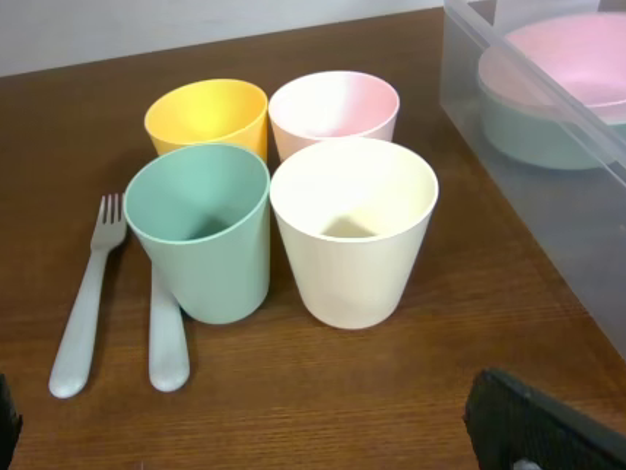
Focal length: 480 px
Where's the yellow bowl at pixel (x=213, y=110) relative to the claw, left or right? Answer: My answer: left.
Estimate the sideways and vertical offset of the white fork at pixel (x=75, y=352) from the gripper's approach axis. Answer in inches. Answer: Move the gripper 3.9 in to the left and 4.4 in down.
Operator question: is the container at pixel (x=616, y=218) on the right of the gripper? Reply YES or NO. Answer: YES
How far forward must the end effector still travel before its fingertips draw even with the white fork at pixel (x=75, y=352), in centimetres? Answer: 14.2 cm forward.
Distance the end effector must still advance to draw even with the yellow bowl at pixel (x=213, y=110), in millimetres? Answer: Around 262 mm to go.
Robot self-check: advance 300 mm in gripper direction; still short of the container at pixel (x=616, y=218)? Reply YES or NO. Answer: NO
